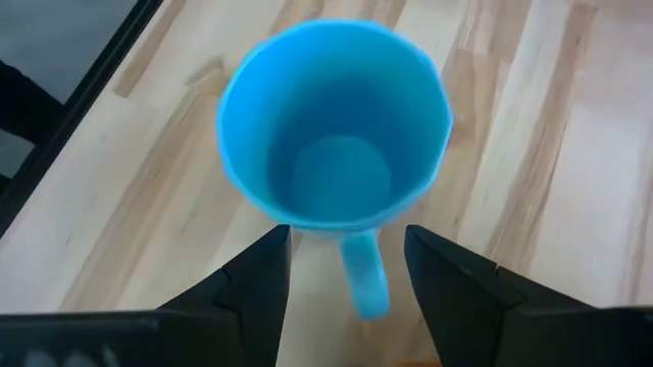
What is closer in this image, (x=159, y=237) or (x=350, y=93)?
(x=350, y=93)

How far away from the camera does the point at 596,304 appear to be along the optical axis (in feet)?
0.605

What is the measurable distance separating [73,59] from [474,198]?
153.4cm

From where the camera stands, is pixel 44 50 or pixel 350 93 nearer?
pixel 350 93

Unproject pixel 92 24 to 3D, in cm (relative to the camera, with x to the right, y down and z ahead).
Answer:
(-90.3, -61.2, 128.0)

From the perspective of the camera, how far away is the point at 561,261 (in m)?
0.192

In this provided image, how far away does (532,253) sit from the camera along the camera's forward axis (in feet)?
0.640

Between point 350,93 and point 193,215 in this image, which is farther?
point 193,215

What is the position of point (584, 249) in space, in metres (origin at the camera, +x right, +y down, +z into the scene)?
(0.153, 0.040, 0.193)

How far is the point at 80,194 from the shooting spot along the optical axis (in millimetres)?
227

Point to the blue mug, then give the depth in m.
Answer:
(335,121), 0.195 m

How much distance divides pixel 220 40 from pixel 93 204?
15.1 cm

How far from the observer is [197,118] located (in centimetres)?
23.8

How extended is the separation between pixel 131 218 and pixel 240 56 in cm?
14.0

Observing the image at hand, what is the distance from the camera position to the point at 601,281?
0.616 feet

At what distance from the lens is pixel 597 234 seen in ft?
0.640

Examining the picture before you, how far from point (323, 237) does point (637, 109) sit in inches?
8.73

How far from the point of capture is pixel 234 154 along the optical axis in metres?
0.129
